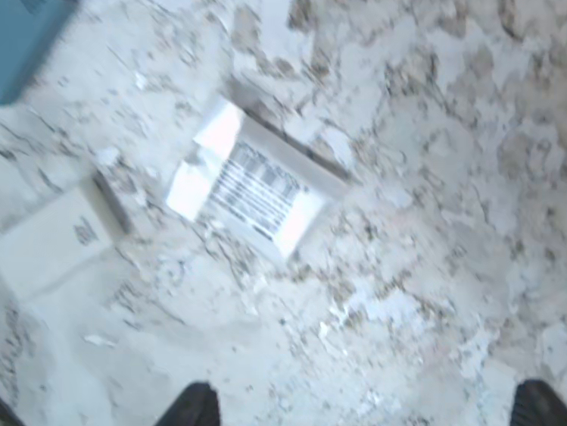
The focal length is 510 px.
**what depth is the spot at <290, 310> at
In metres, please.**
approx. 0.197 metres

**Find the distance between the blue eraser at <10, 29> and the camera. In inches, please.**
approx. 7.1 inches

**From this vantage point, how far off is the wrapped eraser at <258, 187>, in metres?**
approx. 0.174 metres

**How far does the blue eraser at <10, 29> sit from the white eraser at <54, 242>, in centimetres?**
approx. 7.0 centimetres

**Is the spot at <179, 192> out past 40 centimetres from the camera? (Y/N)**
N

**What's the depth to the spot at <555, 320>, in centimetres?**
approx. 17.6 centimetres

